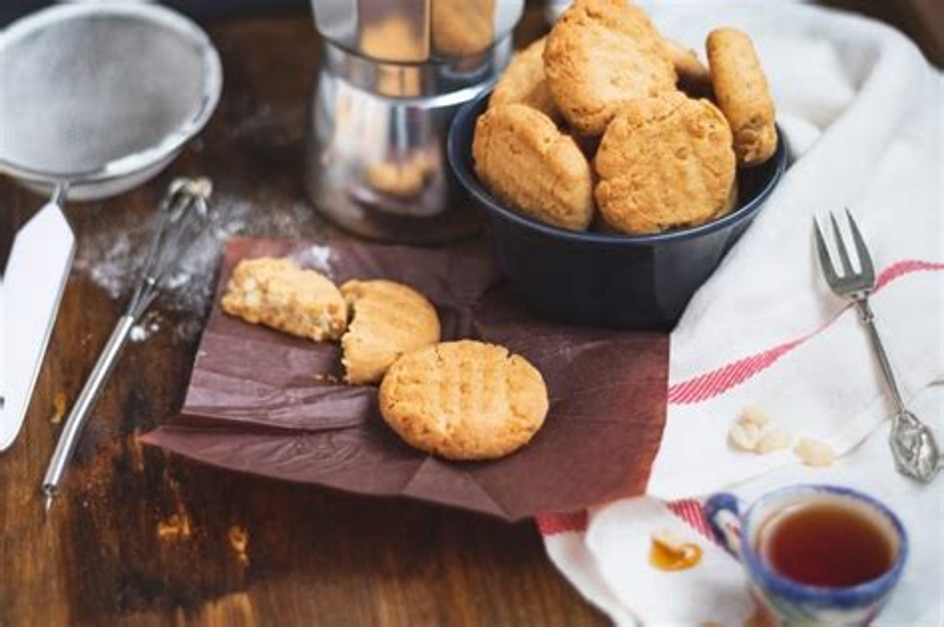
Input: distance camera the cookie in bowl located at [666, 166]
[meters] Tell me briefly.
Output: Estimated at 0.863 m.
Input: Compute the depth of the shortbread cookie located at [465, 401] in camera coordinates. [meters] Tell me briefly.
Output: Roughly 0.848 m from the viewpoint.
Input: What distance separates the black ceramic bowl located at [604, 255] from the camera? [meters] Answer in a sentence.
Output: It's 0.883 m away.
